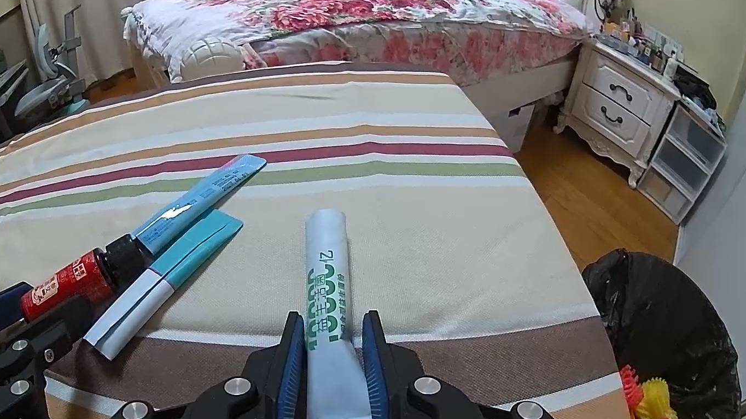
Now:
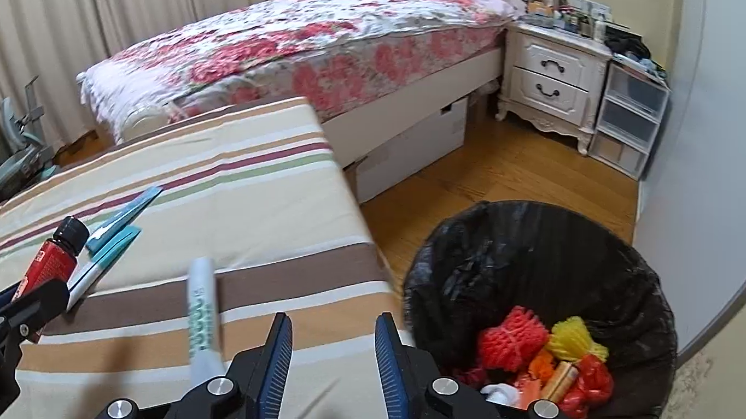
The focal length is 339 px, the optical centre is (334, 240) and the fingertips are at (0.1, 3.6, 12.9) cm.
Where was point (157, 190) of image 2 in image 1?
[258, 161]
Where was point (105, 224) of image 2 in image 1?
[173, 204]
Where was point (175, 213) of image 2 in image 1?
[306, 206]
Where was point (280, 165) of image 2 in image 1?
[465, 167]
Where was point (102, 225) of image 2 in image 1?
[167, 204]
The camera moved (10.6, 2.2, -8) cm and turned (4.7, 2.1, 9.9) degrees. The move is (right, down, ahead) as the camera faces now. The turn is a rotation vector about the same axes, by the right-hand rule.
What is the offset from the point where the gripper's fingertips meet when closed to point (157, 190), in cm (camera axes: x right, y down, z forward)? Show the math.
In image 1: (258, 161)
Lens distortion: too large to triangulate
Depth ≈ 27.6 cm
Right of the camera ≈ -16.2 cm
Down from the camera ≈ -4.5 cm
From the fingertips = (right, down, depth) − fingertips = (-16.2, -4.5, 27.6) − (0.1, 3.6, 12.9) = (-16.3, -8.1, 14.7) cm
Between the fingers? no
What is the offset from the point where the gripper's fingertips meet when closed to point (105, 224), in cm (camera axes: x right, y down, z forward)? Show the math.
In image 1: (173, 204)
Lens distortion: too large to triangulate
Depth ≈ 24.0 cm
Right of the camera ≈ -19.5 cm
Down from the camera ≈ -1.3 cm
From the fingertips = (right, down, depth) − fingertips = (-19.5, -1.3, 24.0) − (0.1, 3.6, 12.9) = (-19.6, -4.9, 11.1) cm
Between the fingers? no
